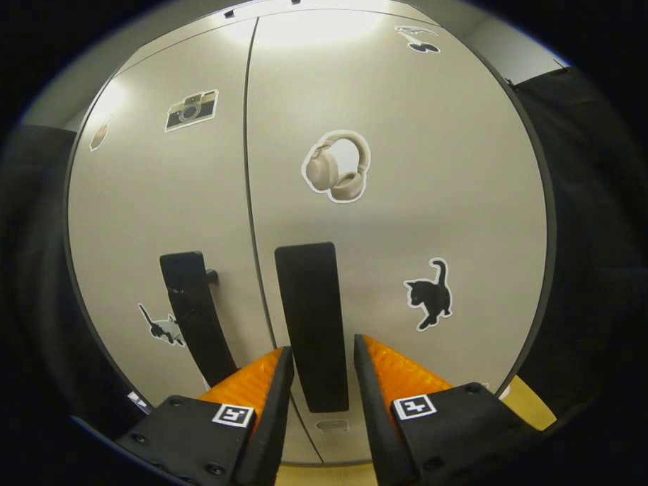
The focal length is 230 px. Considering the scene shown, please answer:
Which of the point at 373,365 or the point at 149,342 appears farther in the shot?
the point at 149,342

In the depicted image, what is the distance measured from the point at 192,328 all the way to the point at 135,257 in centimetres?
10.7

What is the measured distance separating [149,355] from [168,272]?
0.569 feet

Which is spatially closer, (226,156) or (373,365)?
(373,365)

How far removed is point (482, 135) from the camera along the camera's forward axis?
0.137 m

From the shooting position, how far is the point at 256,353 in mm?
160

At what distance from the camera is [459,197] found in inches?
5.72

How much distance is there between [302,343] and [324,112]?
17.7cm

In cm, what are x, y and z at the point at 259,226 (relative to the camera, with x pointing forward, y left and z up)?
(15.0, 4.4, 1.3)

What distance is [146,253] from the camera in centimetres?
15.1

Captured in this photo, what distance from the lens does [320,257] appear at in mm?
116

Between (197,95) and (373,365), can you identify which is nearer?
(373,365)

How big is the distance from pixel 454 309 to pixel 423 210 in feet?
0.315

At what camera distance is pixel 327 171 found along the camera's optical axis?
145 millimetres

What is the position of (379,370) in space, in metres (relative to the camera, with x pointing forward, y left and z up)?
(0.093, -0.028, -0.071)

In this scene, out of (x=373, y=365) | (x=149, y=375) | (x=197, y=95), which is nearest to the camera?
(x=373, y=365)

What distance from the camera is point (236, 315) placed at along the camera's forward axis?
156 millimetres

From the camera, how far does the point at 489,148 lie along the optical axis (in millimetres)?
138

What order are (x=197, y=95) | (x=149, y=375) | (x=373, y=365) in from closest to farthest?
(x=373, y=365), (x=197, y=95), (x=149, y=375)

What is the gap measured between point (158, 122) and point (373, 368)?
26.8cm

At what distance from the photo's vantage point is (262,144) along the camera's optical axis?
0.143 metres

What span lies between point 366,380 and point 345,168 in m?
0.142

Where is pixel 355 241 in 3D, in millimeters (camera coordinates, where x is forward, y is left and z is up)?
(151, -21, 1)
